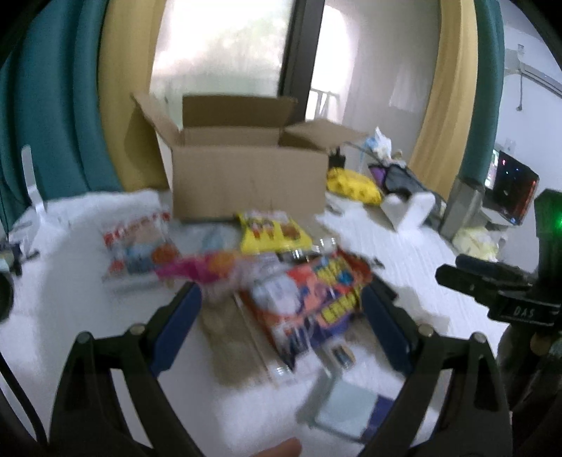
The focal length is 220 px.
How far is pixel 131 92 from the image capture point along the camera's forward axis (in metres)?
0.260

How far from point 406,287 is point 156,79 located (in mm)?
681

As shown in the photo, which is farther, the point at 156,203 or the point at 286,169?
the point at 156,203

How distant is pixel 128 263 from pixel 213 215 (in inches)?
5.86

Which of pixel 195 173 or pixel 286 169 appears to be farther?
pixel 286 169

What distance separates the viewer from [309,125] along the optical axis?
0.507 m

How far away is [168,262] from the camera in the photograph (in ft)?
0.770

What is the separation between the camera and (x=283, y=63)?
1.582ft

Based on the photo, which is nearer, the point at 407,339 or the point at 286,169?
the point at 407,339

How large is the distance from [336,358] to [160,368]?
0.543 feet

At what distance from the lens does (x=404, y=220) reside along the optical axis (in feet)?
1.260

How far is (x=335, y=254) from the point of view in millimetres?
258

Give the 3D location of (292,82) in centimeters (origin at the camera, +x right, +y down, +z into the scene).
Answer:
(3.4, -38.1, 47.7)

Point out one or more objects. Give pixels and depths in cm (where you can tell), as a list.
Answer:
- monitor [515,191]
- white tabletop [70,316]
- snack packets [309,292]: 20.4 cm
- open cardboard box [246,175]: 31.6 cm

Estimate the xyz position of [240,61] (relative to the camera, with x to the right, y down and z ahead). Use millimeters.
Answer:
(-103, -432, 437)

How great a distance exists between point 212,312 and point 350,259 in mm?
167

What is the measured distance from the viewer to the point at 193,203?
0.299 meters

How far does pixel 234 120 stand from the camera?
0.470m
